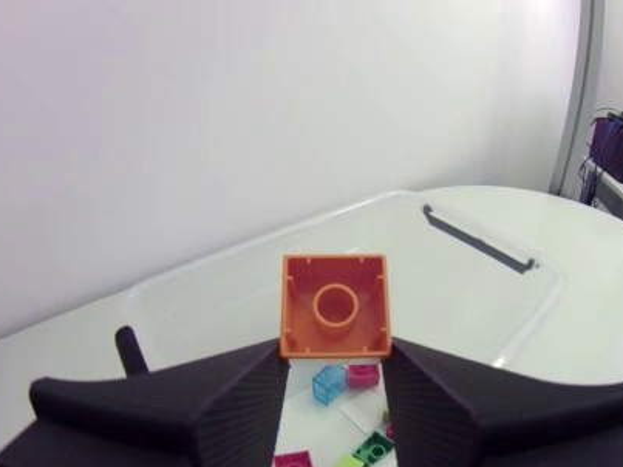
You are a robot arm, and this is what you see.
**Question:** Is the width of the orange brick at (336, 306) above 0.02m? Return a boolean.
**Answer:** True

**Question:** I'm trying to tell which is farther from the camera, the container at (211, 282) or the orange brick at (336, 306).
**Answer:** The container

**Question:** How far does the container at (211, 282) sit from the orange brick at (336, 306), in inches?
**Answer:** Around 6.2in

